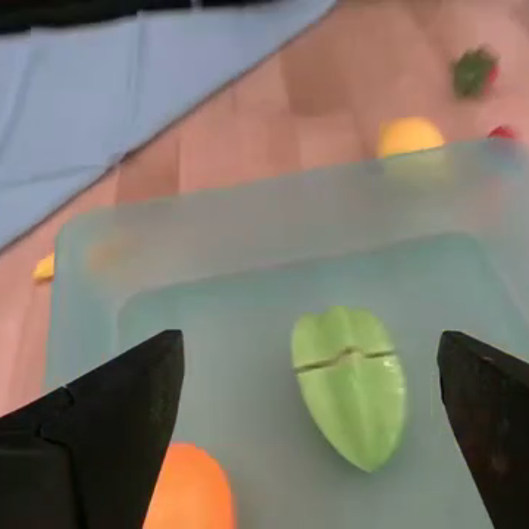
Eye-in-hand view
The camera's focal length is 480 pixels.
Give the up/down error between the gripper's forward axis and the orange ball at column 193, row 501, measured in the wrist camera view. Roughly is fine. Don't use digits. nine centimetres down
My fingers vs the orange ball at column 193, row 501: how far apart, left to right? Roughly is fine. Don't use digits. four centimetres to the left
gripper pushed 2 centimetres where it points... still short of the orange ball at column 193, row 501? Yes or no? yes
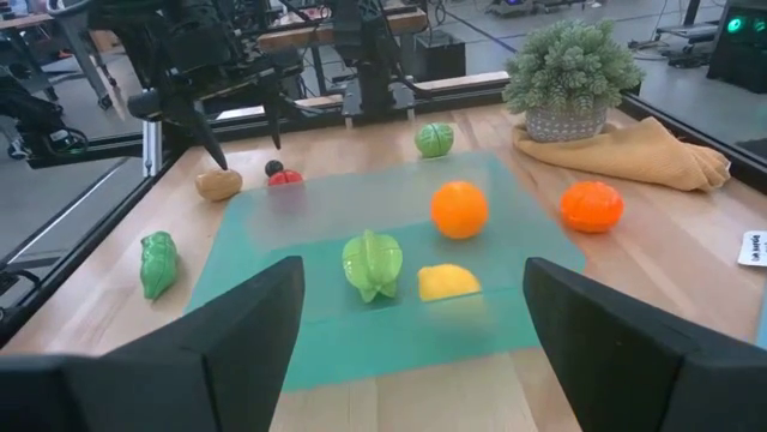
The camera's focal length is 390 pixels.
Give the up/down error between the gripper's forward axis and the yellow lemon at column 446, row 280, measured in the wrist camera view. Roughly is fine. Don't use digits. nine centimetres down
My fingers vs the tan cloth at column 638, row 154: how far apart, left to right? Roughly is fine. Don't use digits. twenty-seven centimetres to the right
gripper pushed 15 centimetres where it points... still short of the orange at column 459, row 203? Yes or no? yes
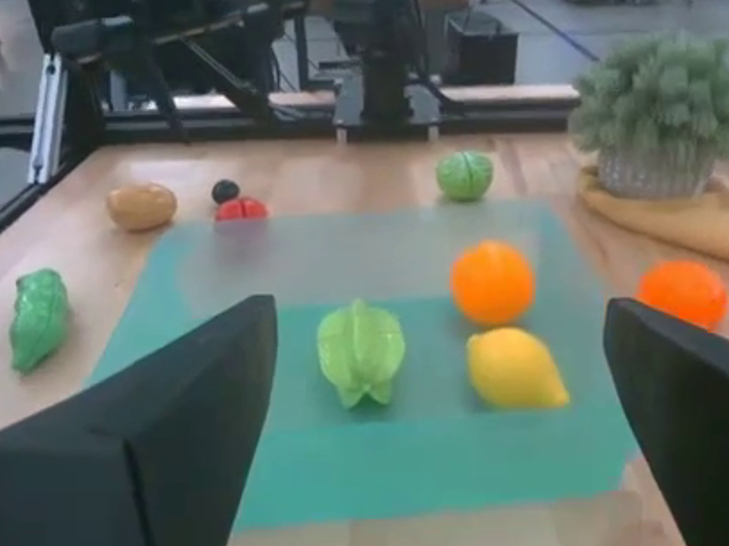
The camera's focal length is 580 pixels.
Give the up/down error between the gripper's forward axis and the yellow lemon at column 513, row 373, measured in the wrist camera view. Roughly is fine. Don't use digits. twelve centimetres down
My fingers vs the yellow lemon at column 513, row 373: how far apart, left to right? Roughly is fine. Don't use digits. five centimetres to the right
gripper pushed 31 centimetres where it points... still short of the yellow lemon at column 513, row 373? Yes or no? no
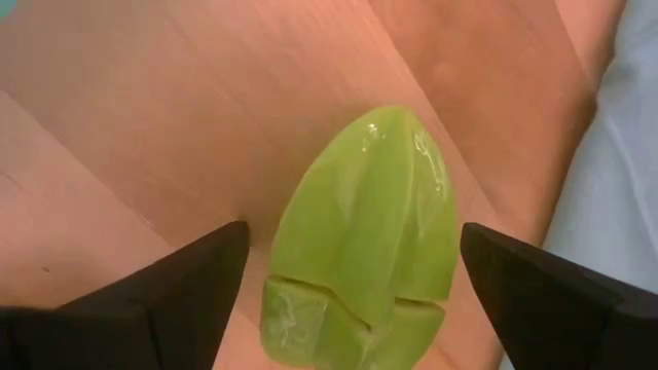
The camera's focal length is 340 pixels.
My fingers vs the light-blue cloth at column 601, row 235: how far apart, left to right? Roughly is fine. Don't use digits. nine centimetres to the right
